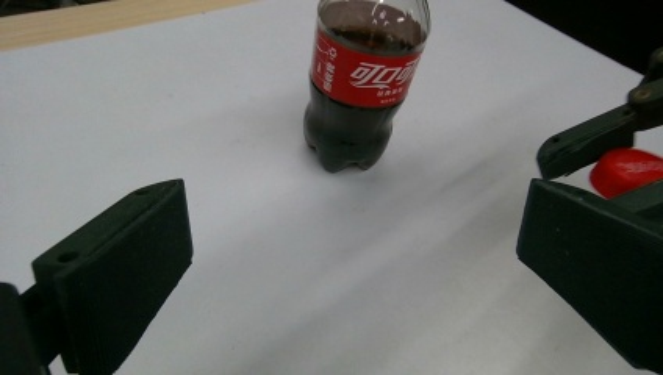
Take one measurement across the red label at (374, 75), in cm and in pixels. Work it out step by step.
Physical size ≈ 5.5 cm
Edge pixels: (312, 61), (408, 84)
Size in the image = √((408 - 312)² + (84 - 61)²) = 99 px
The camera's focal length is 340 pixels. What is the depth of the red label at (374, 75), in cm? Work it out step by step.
Distance = focal length · physical size / size in the image = 340 · 5.5 / 99 = 18.9 cm
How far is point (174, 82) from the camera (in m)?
0.280
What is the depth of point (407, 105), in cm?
30.5
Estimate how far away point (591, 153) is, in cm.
15.3
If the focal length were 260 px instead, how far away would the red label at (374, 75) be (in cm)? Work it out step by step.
Distance = focal length · physical size / size in the image = 260 · 5.5 / 99 = 14.4 cm
